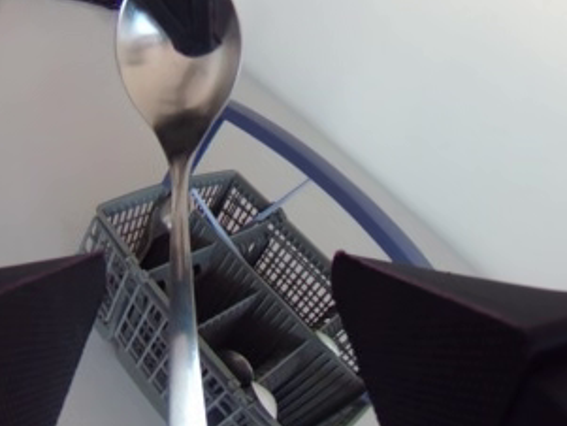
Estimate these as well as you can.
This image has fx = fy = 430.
Ranking the spoon at x=179, y=89 and point x=59, y=221 by depth, the farther comes out as point x=59, y=221.
Point x=541, y=344 has a depth from the camera of 1.9 inches.
Measured from the camera, point x=373, y=279 is 3.7 inches away.
The front-to-back separation from point x=242, y=157 back to point x=338, y=131 is 7.3 inches.
Taking depth into account, point x=373, y=279 and the spoon at x=179, y=89 are 3.3 inches apart.
Point x=262, y=53 is at a depth of 34.9 inches.
Relative to the camera, point x=170, y=87 sits at a depth of 5.0 inches.
A straight line from point x=262, y=53 to point x=59, y=221 would be 25.0 inches long.
